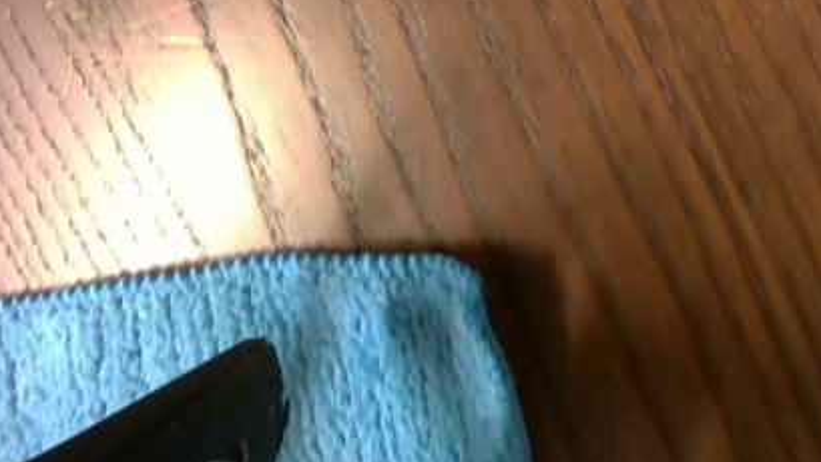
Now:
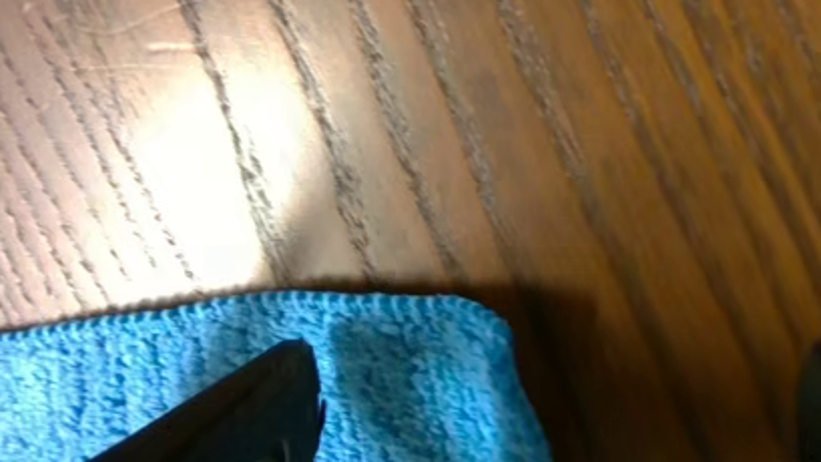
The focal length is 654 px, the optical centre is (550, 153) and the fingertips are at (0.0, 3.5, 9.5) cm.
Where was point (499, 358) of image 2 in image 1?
[472, 306]
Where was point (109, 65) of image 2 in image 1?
[125, 57]
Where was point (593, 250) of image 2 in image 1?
[551, 216]
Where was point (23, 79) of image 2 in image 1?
[44, 69]
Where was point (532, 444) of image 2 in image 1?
[500, 381]
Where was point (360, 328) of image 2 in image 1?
[351, 283]
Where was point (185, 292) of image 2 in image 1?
[193, 257]
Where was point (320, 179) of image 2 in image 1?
[315, 158]
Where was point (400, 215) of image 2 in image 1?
[385, 188]
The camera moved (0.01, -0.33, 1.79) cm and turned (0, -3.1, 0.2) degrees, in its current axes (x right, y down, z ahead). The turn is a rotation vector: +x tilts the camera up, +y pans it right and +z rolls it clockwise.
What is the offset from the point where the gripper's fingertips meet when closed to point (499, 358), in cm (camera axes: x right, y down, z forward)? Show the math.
Match in image 1: (472, 306)
Lens distortion: small
With the camera's turn undone = (472, 306) rotated by (0, 3.1, -0.2) degrees = (508, 305)
Parallax in y = 305 - 358 = -53 px
Pixels from centre = 305 - 153 = 152 px
Depth = (focal length · move down - pixels from centre · move ahead) / parallax = (654 · (-0.33) - 152 · 1.79) / (-53) = (-215.82 - 272.08) / (-53) = -487.9 / (-53) = 9.2 cm
Right of the camera = (x - centre x) · depth / focal length = (499 - 550) · 9.2 / 654 = -0.7 cm
Down from the camera = (y - centre y) · depth / focal length = (358 - 153) · 9.2 / 654 = 2.9 cm
From the fingertips = (right, down, depth) - fingertips = (-0.7, 2.9, 9.2) - (0.0, 3.5, 9.5) = (-0.7, -0.6, -0.3) cm
Between the fingers? yes
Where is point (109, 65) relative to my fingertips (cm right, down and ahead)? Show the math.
Match in image 1: (125, 57)
Lens distortion: small
With the camera's turn undone = (125, 57) rotated by (0, 3.1, -0.2) degrees = (173, 62)
Parallax in x = 173 - 109 = 64 px
Pixels from centre = 173 - 550 = -377 px
Depth = (focal length · move right - pixels from centre · move ahead) / parallax = (654 · 0.01 - (-377) · 1.79) / 64 = (6.54 - (-674.83)) / 64 = 681.37 / 64 = 10.6 cm
Right of the camera = (x - centre x) · depth / focal length = (109 - 550) · 10.6 / 654 = -7.1 cm
Down from the camera = (y - centre y) · depth / focal length = (65 - 153) · 10.6 / 654 = -1.4 cm
From the fingertips = (right, down, depth) - fingertips = (-7.1, -1.4, 10.6) - (0.0, 3.5, 9.5) = (-7.1, -4.9, 1.1) cm
Between the fingers? no
